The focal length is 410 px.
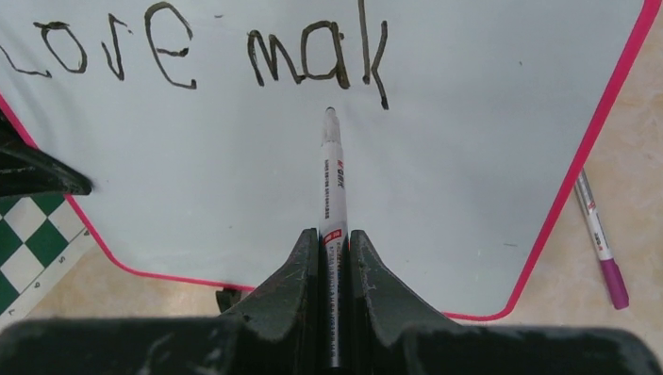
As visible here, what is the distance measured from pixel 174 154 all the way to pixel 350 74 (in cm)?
13.2

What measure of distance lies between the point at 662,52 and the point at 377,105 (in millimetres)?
310

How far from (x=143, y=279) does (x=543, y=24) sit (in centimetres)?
39.8

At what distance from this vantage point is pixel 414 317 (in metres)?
0.074

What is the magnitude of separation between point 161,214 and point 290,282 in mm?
250

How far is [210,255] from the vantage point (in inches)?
13.48

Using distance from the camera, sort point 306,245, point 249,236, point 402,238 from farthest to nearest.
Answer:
1. point 249,236
2. point 402,238
3. point 306,245

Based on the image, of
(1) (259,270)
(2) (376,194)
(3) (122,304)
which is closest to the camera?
(2) (376,194)

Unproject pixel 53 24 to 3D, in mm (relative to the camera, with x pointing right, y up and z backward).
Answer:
(-144, 85, -214)

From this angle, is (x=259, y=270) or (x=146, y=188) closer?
(x=146, y=188)

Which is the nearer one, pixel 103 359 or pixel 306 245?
pixel 103 359

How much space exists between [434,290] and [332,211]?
0.707 feet

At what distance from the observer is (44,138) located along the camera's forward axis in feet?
0.910

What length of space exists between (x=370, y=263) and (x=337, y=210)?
0.033m

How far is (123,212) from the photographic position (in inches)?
12.61

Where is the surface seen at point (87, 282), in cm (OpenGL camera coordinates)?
(-24.4, -9.5, -41.7)

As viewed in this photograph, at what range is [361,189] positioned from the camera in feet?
0.853

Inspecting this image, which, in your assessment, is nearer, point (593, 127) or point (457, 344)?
point (457, 344)

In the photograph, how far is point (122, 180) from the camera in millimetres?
295

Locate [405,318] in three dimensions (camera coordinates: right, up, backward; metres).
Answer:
(0.013, -0.024, -0.073)

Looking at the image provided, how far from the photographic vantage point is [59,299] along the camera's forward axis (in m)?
0.420

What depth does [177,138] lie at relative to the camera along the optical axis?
0.256 m

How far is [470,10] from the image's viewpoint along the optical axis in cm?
17.2
